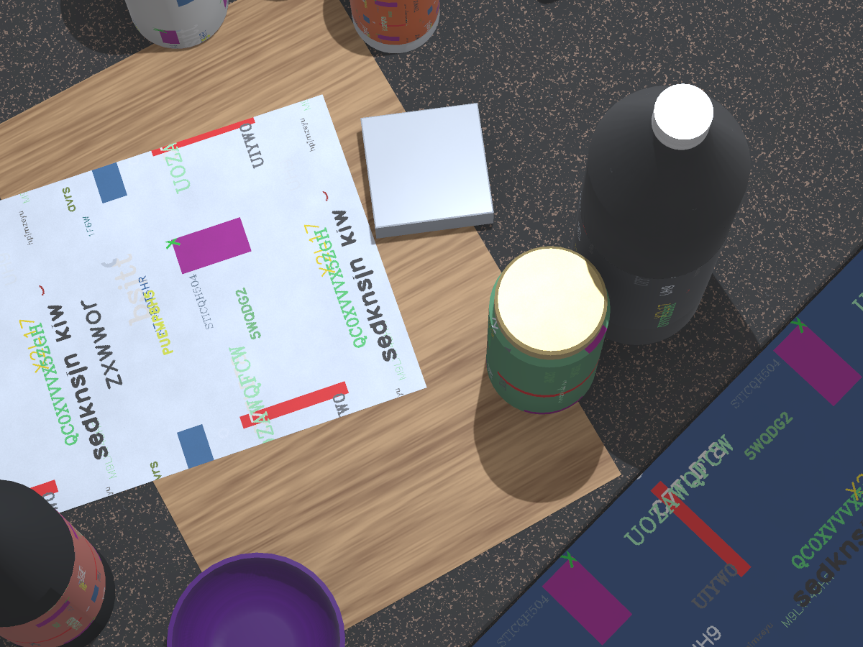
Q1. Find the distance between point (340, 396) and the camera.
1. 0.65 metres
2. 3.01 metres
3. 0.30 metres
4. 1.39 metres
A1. 4

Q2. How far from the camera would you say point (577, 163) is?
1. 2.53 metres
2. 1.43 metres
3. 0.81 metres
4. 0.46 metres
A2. 2

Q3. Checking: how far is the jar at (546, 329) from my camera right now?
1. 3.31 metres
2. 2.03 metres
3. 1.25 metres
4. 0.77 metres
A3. 3

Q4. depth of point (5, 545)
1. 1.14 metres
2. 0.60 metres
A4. 1

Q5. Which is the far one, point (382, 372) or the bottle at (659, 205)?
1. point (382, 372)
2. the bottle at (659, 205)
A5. 1

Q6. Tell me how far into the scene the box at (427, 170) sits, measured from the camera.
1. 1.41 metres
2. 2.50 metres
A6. 1

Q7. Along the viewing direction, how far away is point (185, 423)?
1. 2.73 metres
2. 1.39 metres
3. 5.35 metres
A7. 2

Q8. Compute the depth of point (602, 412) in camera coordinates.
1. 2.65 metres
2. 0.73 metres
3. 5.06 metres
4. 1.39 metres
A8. 4

